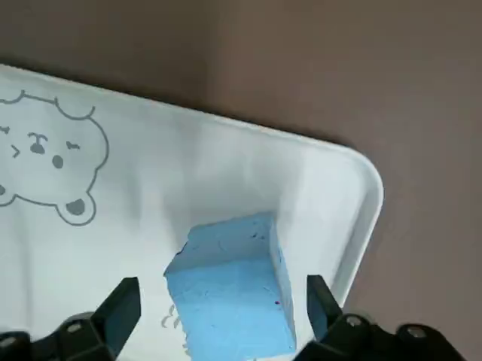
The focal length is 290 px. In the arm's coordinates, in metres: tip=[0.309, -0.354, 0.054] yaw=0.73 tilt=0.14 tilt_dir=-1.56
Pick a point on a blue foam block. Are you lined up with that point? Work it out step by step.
Blue foam block: at (230, 289)
Spot straight below the gripper: (226, 283)
Gap right in the picture ≈ 0.004 m
Gap up in the picture ≈ 0.004 m
Picture right, in the arm's axes = (cos(yaw), sin(yaw)) = (cos(0.73), sin(0.73)) = (0.745, 0.667)
Picture up, in the arm's axes = (-sin(yaw), cos(yaw)) = (-0.667, 0.745)
Move = gap right × picture right + gap up × picture up = 0.004 × (0.745, 0.667) + 0.004 × (-0.667, 0.745) = (0.000, 0.006) m
Goal = tip + move = (0.309, -0.354) + (0.000, 0.006) = (0.309, -0.348) m
Distance to move = √(0.000² + 0.006²) = 0.006 m
Lined up (within 0.02 m)? 0.006 < 0.02, so yes
